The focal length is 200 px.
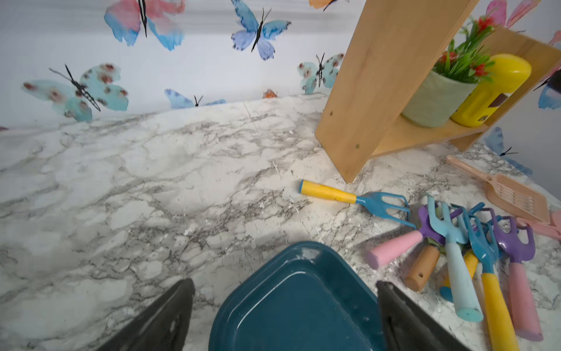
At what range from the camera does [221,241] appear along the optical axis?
295 mm

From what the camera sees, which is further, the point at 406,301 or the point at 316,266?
the point at 316,266

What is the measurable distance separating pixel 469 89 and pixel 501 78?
0.201ft

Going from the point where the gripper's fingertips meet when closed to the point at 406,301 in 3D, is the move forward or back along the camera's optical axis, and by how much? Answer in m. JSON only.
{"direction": "back", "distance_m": 0.020}

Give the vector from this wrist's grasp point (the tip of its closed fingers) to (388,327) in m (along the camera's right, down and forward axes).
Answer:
(0.044, 0.007, -0.013)

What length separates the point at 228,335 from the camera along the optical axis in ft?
0.736

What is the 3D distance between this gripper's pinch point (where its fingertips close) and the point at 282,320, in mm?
187

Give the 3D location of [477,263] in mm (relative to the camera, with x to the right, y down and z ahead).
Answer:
(311, 127, 314)

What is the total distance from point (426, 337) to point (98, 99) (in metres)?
0.575

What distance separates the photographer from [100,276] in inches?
9.88

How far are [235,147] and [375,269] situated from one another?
32.4 cm

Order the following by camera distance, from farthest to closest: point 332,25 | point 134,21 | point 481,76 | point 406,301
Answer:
point 332,25, point 134,21, point 481,76, point 406,301

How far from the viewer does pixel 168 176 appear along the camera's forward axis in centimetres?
35.3

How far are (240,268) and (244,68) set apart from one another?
43.1cm

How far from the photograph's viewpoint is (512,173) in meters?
0.472

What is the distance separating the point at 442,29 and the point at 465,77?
0.586 ft

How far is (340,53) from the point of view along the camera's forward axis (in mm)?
565

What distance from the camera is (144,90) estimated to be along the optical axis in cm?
42.7

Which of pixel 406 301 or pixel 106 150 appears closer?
pixel 406 301

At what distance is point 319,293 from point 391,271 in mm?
124

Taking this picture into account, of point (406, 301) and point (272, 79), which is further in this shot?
point (272, 79)

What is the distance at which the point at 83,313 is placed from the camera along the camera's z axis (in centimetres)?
22.7

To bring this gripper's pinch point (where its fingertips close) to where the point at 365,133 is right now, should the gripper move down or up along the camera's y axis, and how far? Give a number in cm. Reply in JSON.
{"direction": "up", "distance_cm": 12.3}

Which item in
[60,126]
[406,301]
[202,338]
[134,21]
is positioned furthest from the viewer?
[60,126]

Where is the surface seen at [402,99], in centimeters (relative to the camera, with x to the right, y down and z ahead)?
(16.4, -10.2, 27.0)

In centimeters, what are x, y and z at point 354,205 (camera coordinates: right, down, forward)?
(13.2, 4.6, 36.5)

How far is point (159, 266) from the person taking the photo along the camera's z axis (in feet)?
0.869
